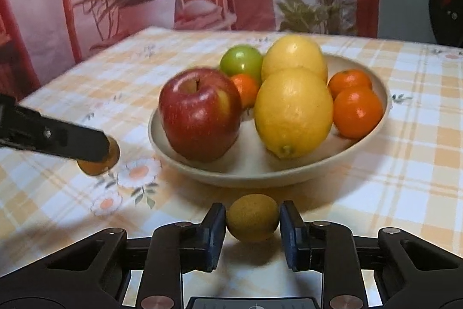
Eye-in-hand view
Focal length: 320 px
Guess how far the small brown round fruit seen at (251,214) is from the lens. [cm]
12.7 centimeters.
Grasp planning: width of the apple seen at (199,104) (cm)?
5.6 centimeters.
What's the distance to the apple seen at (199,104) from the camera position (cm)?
20.5 centimeters.
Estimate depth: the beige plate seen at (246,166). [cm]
22.4 centimeters.
